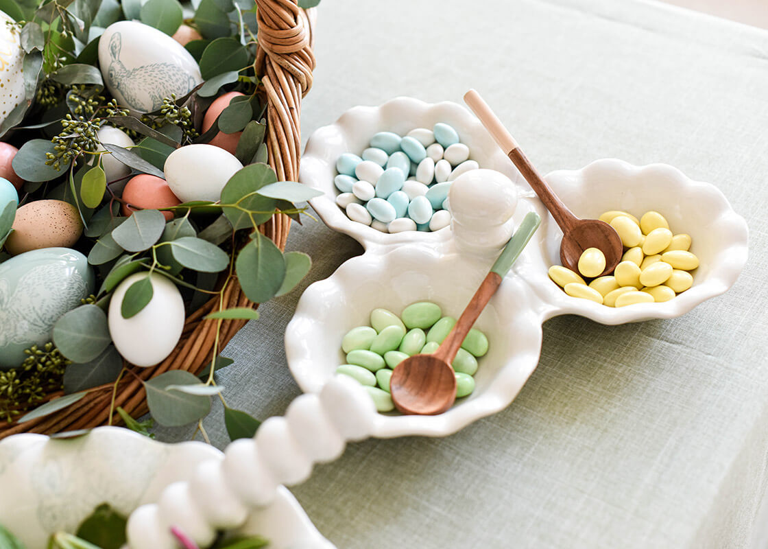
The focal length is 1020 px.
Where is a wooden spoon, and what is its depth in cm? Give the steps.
Location: (435, 367)
Opposite edges: (404, 413), (537, 215)
Span in pixels = sqrt((537 - 404)**2 + (413 - 215)**2) = 239 px
Actual span ~ 14.5 cm
Distance from the camera = focal length * actual span / span in pixels = 1020 * 14.5 / 239 = 61.9 cm
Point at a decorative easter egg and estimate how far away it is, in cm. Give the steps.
Location: (145, 65)
Opposite edges: (98, 43), (191, 89)
Span in pixels = sqrt((191 - 98)**2 + (89 - 43)**2) = 104 px
Actual span ~ 7.6 cm
Distance from the camera = focal length * actual span / span in pixels = 1020 * 7.6 / 104 = 74.5 cm
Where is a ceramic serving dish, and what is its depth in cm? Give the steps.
Location: (461, 270)
Opposite edges: (304, 294), (746, 224)
Span in pixels = sqrt((746 - 304)**2 + (294 - 224)**2) = 448 px
Actual span ~ 29.5 cm
Distance from the camera = focal length * actual span / span in pixels = 1020 * 29.5 / 448 = 67.2 cm
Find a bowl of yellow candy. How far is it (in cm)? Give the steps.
Location: (652, 241)
Opposite edges: (544, 251), (746, 235)
Span in pixels = sqrt((746 - 544)**2 + (251 - 235)**2) = 203 px
Actual span ~ 13.4 cm
Distance from the camera = focal length * actual span / span in pixels = 1020 * 13.4 / 203 = 67.3 cm
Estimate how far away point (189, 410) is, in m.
0.608
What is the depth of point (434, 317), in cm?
67.3
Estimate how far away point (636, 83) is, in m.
0.866
